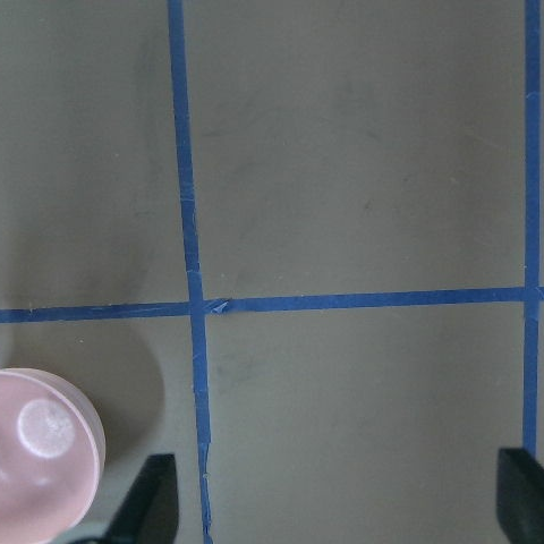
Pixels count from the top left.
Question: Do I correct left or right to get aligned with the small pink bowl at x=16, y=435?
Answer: That's left.

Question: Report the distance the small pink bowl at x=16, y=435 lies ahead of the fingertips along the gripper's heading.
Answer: Still 21.9 cm.

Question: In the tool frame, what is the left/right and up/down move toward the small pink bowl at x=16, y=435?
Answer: You'd move 22.0 cm left and 8.6 cm down.

